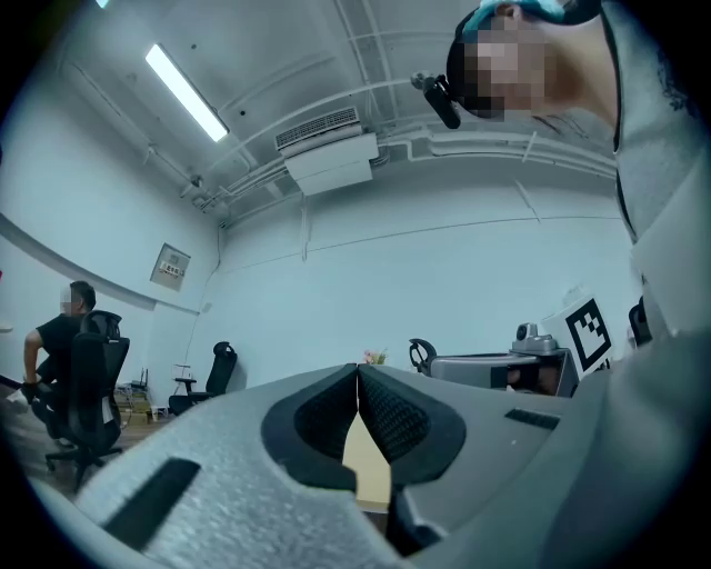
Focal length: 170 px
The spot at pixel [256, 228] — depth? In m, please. About 2.344 meters from the camera.
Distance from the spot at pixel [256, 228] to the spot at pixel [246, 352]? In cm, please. Roughly 181.5 centimeters in a straight line.
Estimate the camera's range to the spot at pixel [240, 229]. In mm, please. It's about 2487 millimeters away.
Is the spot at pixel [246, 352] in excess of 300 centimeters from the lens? no
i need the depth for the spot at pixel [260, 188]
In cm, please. It's roughly 213.0 centimeters from the lens.
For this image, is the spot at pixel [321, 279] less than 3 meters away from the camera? yes
